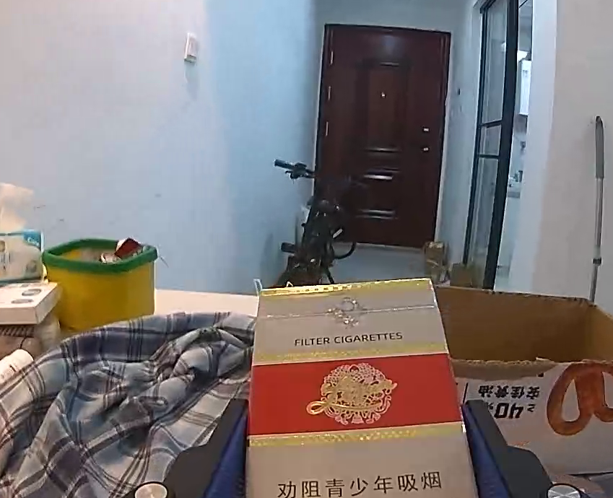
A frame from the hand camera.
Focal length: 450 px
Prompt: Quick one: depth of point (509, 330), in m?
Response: 0.358

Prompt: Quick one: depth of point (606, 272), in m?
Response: 1.454

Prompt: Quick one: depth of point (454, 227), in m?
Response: 3.523

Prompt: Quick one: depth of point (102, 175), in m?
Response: 0.967

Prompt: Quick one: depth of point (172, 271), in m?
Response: 1.389

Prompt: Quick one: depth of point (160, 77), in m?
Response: 1.177

